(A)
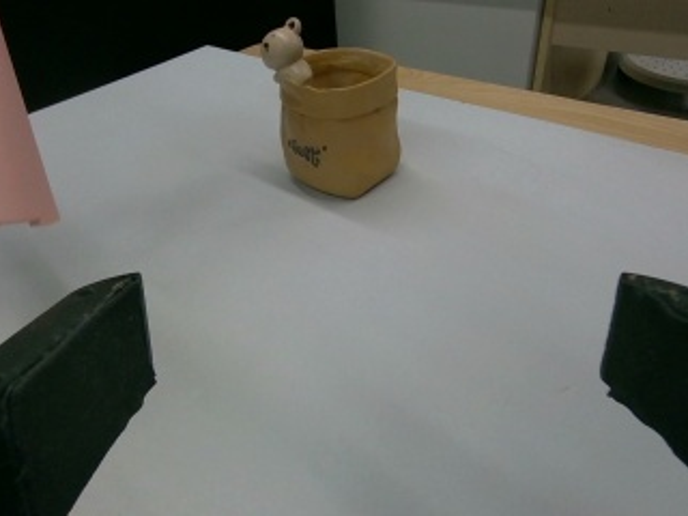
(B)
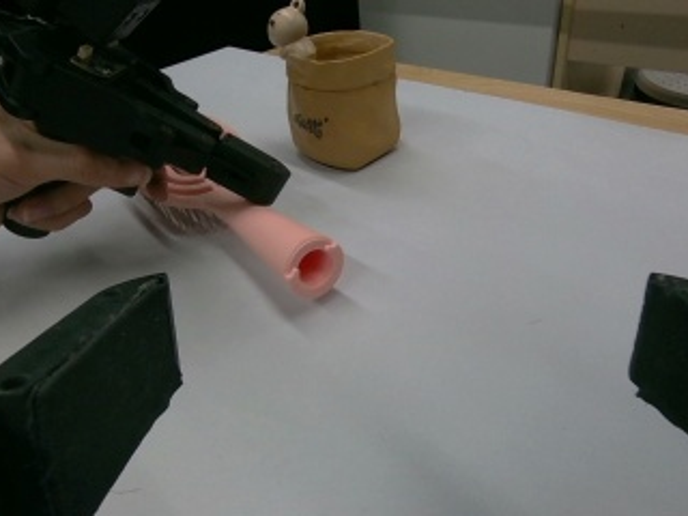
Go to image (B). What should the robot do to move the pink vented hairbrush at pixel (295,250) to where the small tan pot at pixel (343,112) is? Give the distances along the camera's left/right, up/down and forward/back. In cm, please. right: 1.9 cm, up: 9.2 cm, forward: 8.9 cm
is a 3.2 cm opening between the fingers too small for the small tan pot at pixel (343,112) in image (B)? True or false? true
